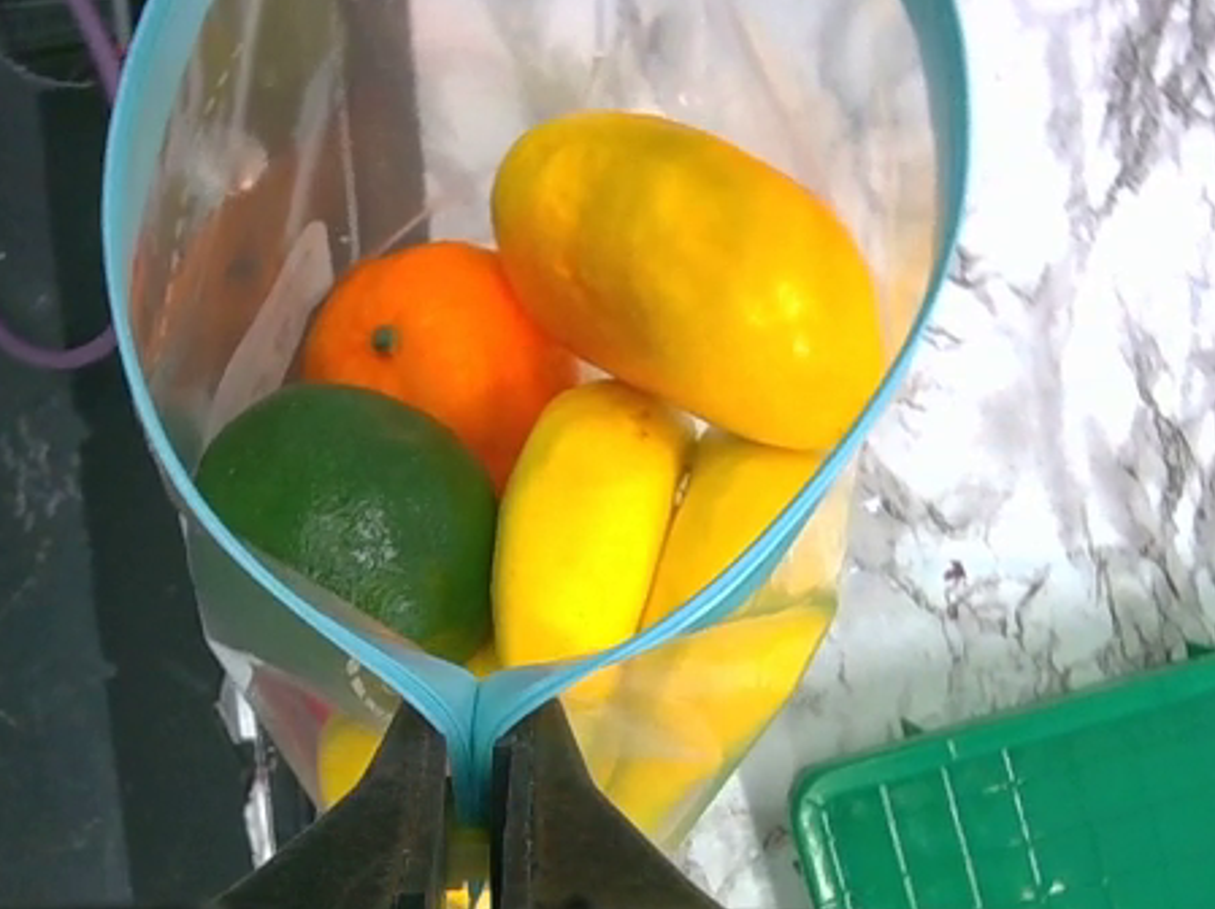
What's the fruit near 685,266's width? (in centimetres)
That'd be about 5.0 centimetres.
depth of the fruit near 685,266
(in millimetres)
203 millimetres, roughly.
